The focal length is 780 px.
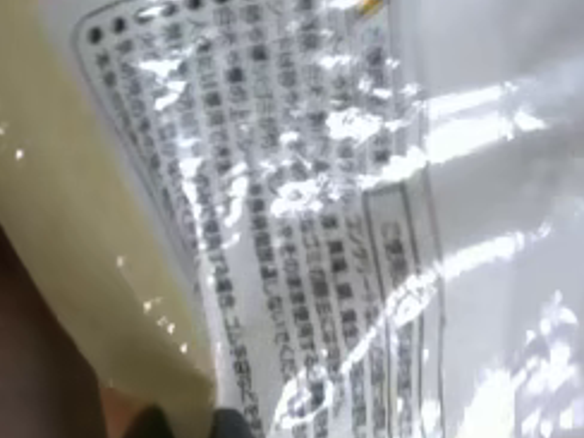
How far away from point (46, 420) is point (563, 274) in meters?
0.098

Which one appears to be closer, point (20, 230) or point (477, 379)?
point (20, 230)

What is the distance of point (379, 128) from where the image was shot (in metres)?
0.129

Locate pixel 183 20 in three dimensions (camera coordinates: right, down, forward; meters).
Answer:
(-0.016, -0.029, 0.112)

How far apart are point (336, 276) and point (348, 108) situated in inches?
1.08

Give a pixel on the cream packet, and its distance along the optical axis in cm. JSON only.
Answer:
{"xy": [432, 144], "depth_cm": 13.4}

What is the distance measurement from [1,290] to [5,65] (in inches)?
1.31

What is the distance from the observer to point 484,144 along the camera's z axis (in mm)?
139

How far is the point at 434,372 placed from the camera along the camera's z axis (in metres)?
0.143

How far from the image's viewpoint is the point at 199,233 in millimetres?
120

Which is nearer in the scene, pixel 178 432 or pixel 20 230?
pixel 178 432

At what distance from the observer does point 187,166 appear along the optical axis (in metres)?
0.117

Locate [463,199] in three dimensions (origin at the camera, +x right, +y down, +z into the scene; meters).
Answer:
(0.029, -0.004, 0.139)

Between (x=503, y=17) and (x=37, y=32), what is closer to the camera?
(x=37, y=32)

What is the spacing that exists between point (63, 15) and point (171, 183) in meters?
0.029

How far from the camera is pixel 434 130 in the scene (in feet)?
0.438

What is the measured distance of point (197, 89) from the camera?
115 millimetres

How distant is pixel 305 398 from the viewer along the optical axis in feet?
0.434
